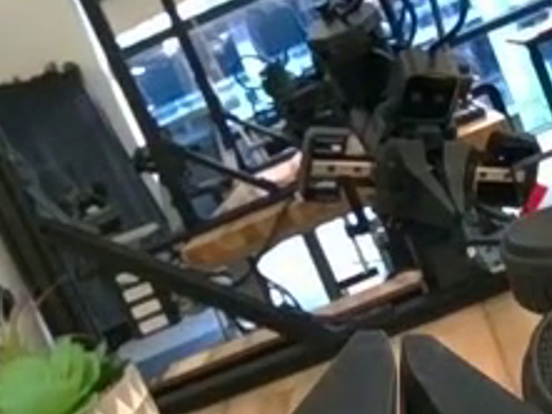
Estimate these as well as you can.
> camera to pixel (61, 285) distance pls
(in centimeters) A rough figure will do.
Estimated at 80 cm.
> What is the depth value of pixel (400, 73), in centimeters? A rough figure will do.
It's roughly 62 cm from the lens.
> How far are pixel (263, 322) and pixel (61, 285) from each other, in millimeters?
Looks like 196 mm.
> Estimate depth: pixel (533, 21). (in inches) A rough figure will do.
Depth: 161 in.
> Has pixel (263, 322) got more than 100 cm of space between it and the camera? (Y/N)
N
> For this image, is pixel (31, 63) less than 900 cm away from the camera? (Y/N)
Y
